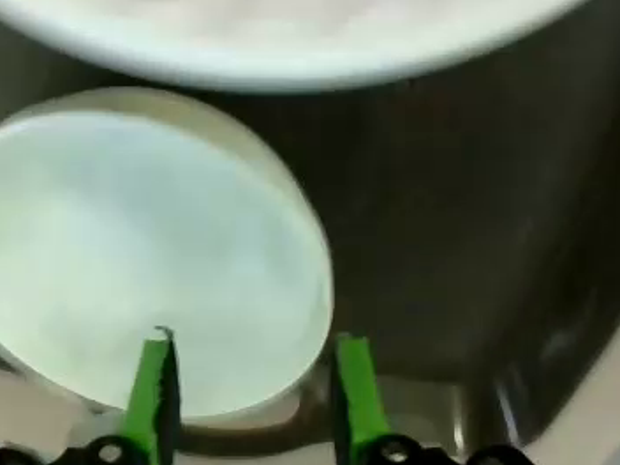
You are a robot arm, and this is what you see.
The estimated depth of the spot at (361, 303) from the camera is 240 mm.
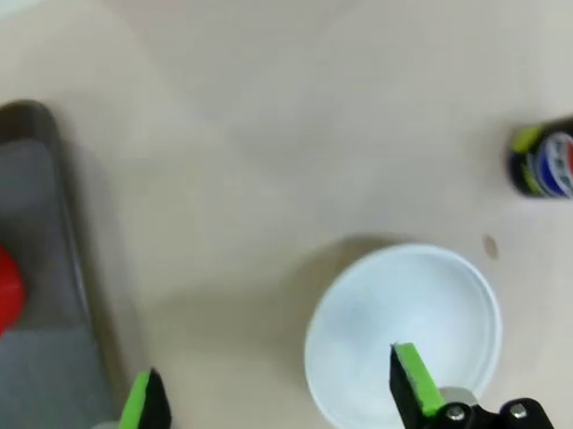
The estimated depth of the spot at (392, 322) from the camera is 252 mm.
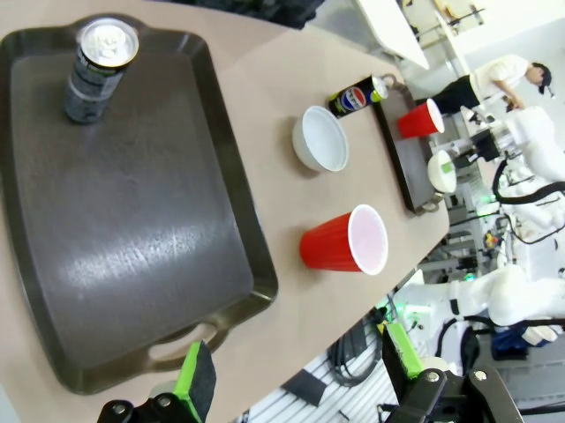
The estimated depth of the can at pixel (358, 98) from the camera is 562 mm.
